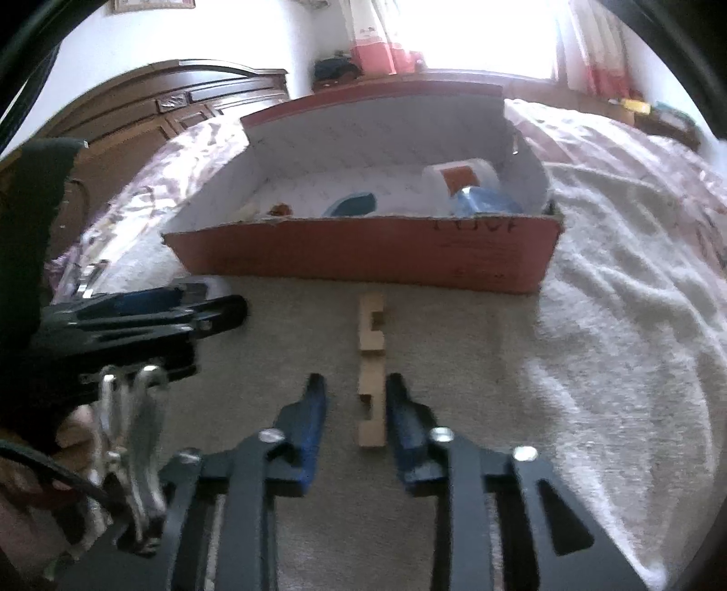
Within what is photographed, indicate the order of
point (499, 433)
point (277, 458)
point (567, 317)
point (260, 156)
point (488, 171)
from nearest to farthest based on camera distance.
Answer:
point (277, 458) → point (499, 433) → point (567, 317) → point (488, 171) → point (260, 156)

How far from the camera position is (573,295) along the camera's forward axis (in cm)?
12.5

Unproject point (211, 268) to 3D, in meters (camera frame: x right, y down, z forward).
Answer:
(-0.111, -0.034, 0.200)

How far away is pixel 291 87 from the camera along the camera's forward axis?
1578 mm

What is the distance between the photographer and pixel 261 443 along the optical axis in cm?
7.4

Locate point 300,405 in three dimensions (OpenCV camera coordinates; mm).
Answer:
(-19, 34, 96)

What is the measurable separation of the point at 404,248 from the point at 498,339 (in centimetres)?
6.5

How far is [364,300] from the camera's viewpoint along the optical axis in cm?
14.5

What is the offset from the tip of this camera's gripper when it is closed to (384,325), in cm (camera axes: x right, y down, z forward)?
(1.6, -2.9, 1.4)

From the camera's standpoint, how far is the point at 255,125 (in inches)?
9.65

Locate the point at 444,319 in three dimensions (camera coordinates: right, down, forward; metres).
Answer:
(0.047, 0.004, 0.137)

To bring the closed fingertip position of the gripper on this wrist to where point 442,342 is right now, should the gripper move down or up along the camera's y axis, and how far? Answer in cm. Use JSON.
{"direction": "up", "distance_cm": 2.1}

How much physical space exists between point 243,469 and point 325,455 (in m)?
0.054

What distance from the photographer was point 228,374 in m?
0.147

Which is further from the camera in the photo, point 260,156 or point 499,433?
point 260,156

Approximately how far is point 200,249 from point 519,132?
0.865 feet

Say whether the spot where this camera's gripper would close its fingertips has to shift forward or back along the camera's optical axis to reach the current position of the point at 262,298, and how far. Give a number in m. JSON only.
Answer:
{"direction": "forward", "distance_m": 0.048}

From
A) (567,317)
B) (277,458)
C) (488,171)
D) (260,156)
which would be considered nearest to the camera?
(277,458)

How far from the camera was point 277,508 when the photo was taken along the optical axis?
0.097 meters

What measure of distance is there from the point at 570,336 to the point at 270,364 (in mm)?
162

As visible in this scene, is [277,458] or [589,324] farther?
[589,324]

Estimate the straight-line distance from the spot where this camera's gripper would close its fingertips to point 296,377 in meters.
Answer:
0.030

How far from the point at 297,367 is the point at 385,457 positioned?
6.4 centimetres

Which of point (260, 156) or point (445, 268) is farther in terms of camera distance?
point (260, 156)

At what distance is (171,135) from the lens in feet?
2.566

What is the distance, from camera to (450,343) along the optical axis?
5.08 inches

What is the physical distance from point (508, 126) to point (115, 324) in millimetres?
299
